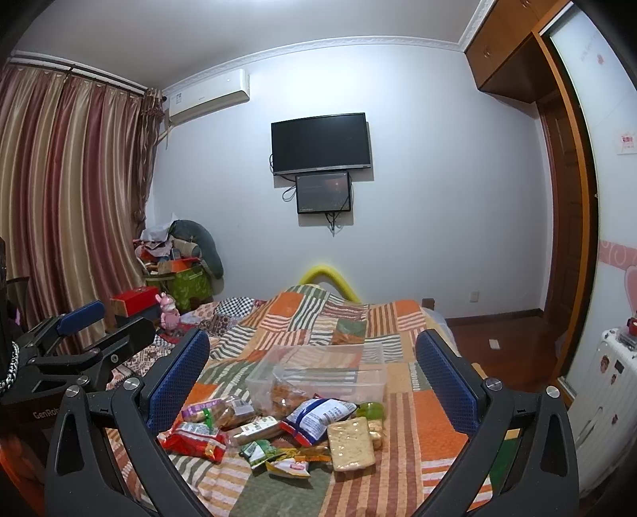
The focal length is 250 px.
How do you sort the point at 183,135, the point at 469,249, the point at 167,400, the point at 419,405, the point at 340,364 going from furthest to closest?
the point at 183,135 > the point at 469,249 > the point at 340,364 > the point at 419,405 > the point at 167,400

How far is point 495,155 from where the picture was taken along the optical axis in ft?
4.680

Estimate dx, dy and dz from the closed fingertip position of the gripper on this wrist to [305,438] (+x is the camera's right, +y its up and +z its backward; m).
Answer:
(-0.009, -0.207, -0.153)

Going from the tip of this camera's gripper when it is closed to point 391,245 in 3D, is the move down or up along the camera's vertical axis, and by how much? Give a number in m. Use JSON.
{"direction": "up", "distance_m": 0.177}

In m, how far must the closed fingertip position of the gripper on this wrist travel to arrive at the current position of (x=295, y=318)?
0.856

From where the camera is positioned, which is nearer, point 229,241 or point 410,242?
point 410,242

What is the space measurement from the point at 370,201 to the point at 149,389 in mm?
1795

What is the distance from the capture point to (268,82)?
165.8cm

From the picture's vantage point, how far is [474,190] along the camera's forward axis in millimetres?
1535

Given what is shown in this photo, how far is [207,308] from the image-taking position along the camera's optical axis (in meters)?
1.390

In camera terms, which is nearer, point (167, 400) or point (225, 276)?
point (167, 400)

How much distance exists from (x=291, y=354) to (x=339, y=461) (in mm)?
335

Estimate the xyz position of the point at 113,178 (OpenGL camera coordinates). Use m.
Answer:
(-1.618, 0.704, -1.440)

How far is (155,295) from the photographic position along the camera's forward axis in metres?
1.174

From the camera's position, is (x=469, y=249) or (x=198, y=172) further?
(x=198, y=172)

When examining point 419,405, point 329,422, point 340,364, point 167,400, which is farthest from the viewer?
point 340,364

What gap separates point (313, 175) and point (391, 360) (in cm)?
141.8

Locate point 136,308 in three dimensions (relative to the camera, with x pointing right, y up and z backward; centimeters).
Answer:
(-91.5, -23.0, -104.2)

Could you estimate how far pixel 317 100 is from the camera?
1626 millimetres

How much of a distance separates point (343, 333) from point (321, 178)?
1203 millimetres

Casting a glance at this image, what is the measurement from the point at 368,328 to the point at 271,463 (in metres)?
0.678

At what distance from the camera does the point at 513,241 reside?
5.028ft

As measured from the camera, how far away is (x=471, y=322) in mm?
1724

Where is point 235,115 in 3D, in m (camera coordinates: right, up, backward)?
(-0.651, 1.275, -1.770)

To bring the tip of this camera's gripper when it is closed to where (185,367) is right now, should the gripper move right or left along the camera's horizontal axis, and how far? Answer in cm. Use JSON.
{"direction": "left", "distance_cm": 5.5}

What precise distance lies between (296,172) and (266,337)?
4.147 feet

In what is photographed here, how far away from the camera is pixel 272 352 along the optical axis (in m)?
0.537
